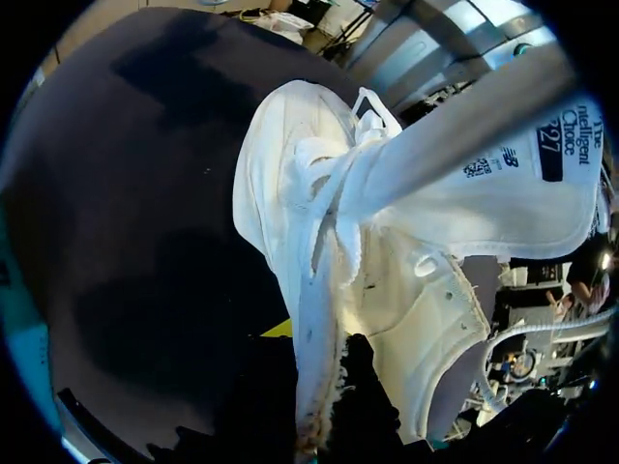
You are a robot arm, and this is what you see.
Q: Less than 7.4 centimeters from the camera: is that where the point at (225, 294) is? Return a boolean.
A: False
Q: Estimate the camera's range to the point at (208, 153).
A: 19.2 centimeters
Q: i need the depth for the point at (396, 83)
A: 50.0 centimeters
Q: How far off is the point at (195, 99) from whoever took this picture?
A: 19.2 centimeters
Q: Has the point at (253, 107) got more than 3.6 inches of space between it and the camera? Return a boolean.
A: True
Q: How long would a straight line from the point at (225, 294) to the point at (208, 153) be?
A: 15.0 centimeters
